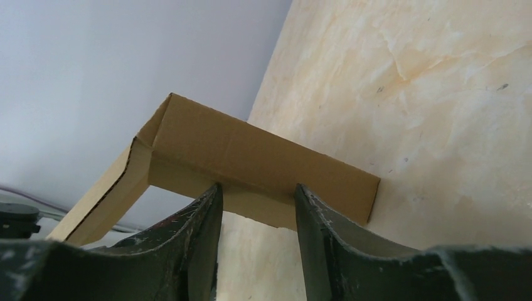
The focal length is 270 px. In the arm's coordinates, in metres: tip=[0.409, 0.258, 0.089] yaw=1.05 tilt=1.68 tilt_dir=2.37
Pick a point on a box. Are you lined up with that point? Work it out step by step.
Box: at (251, 153)
Going straight down, the gripper lands at: (258, 189)
Gap right in the image: about 0.015 m, ignoring height (the point only appears left of the landing spot because of the viewpoint)
Gap up in the image: about 0.008 m
Image right, in the arm's axes = (cos(yaw), sin(yaw)) = (cos(1.05), sin(1.05)) = (0.498, 0.867)
Image up, in the arm's axes = (-sin(yaw), cos(yaw)) = (-0.867, 0.498)
Move = gap right * image right + gap up * image up = 0.015 * (0.498, 0.867) + 0.008 * (-0.867, 0.498) = (0.001, 0.017) m
Goal = tip + move = (0.409, 0.258) + (0.001, 0.017) = (0.410, 0.275) m
Distance to move = sqrt(0.001^2 + 0.017^2) = 0.017 m
Lined up (within 0.02 m)? 0.017 < 0.02, so yes
